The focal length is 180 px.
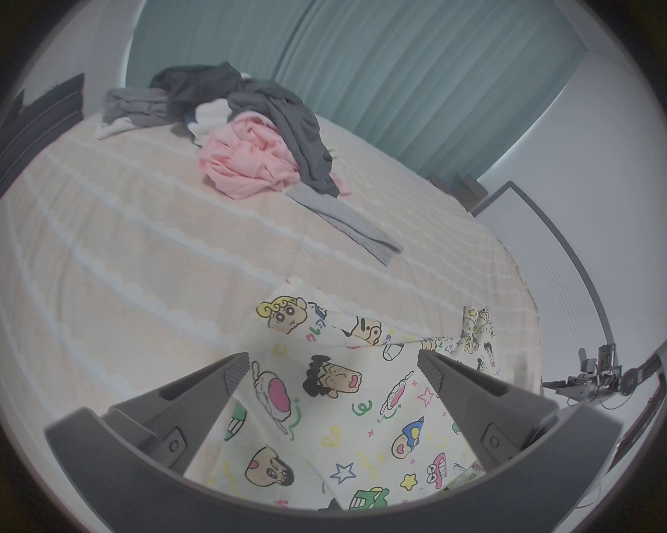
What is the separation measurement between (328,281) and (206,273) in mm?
141

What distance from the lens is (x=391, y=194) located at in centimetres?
53.4

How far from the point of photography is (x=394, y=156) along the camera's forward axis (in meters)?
1.216

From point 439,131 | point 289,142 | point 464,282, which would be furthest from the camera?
point 439,131

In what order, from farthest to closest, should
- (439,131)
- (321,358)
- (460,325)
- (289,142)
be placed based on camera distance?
(439,131)
(460,325)
(289,142)
(321,358)

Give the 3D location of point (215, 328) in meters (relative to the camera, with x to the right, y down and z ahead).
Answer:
(-0.106, 0.056, 0.140)

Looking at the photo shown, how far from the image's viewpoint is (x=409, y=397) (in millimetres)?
178

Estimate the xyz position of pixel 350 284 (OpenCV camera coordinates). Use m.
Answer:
(0.024, 0.025, 0.246)

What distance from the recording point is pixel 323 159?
1.176 feet

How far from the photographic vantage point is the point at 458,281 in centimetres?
43.3

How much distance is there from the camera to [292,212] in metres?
0.272

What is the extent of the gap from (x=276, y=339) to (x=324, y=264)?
120mm

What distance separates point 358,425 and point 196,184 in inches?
14.52

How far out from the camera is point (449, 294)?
1.199 feet

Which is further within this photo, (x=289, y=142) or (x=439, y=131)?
(x=439, y=131)

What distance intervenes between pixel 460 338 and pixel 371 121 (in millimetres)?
1364

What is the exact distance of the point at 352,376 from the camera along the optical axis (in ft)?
0.566

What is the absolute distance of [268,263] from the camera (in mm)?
203

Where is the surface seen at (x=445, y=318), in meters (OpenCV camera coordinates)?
(0.219, 0.101, 0.310)

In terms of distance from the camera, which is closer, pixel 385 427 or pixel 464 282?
pixel 385 427

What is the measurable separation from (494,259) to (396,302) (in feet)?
2.321

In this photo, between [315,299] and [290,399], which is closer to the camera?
[290,399]

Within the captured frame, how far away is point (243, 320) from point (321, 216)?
21.0cm
